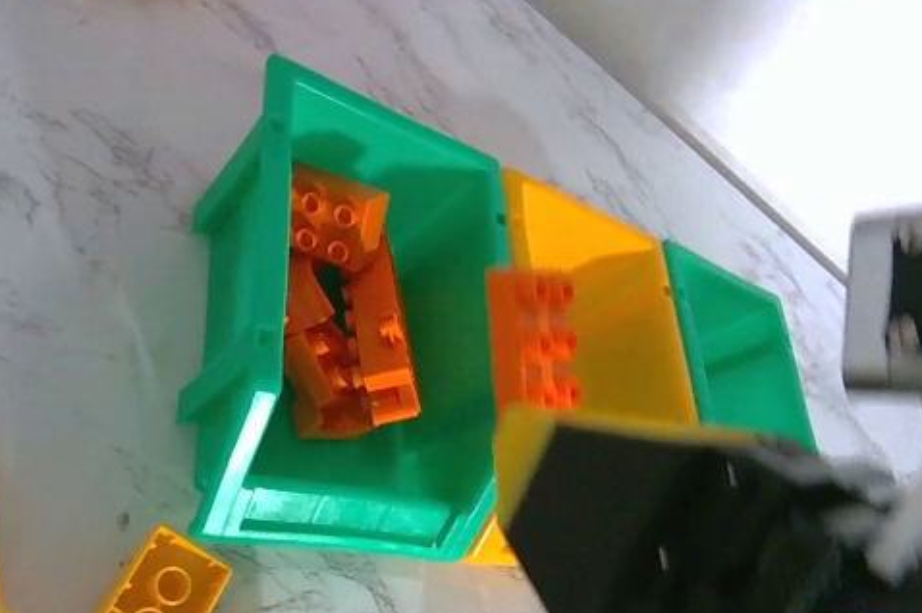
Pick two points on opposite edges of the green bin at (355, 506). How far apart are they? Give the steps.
True span ~ 18.3 cm
Edge pixels: (328, 548), (364, 98)
Span in pixels = sqrt((364 - 328)**2 + (548 - 98)**2) = 451 px
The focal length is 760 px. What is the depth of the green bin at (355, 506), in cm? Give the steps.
Depth = focal length * true span / span in pixels = 760 * 18.3 / 451 = 30.8 cm
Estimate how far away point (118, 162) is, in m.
0.326
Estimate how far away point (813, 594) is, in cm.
14.1
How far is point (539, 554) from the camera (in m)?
0.191
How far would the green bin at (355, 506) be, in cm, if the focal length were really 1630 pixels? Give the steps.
Depth = focal length * true span / span in pixels = 1630 * 18.3 / 451 = 66.1 cm
